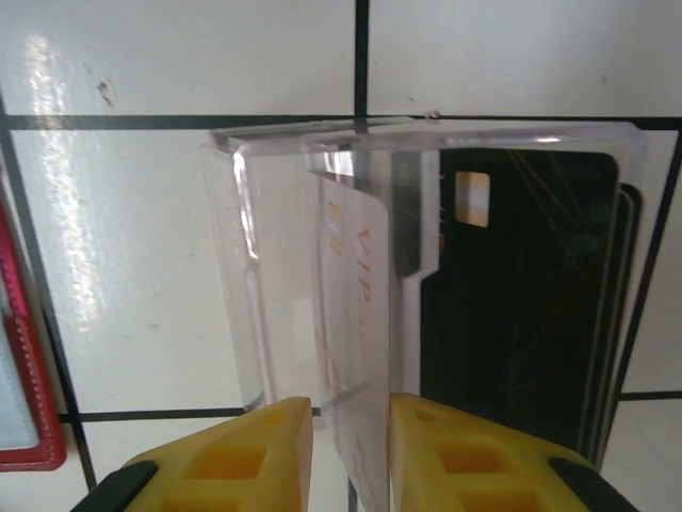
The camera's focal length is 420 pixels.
Q1. how far left-right is the red card holder at (46, 456) relative to the hand
No need to be exact. Spell it out.
A1. left ten centimetres

Q2. How much farther forward along the gripper's axis is the red card holder at (46, 456) than the fingertips? No need to be exact. Spell it out.
A2. three centimetres

Q3. Homework: in the wrist camera image, how far above or below the gripper axis is the red card holder at (46, 456)? No need to be exact. Spell it out.
A3. down five centimetres

